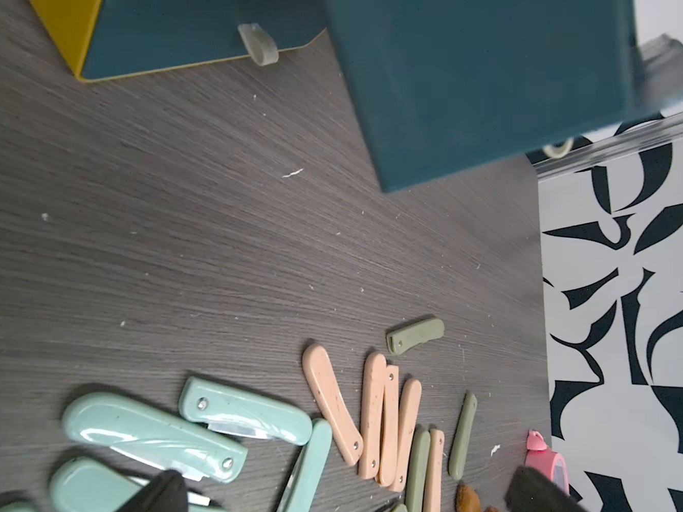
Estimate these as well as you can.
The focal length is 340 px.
The span of the teal knife seen at [106, 418] along its longest direction is 9.6 cm.
In camera coordinates, the teal knife seen at [106, 418] has a depth of 16.5 cm.
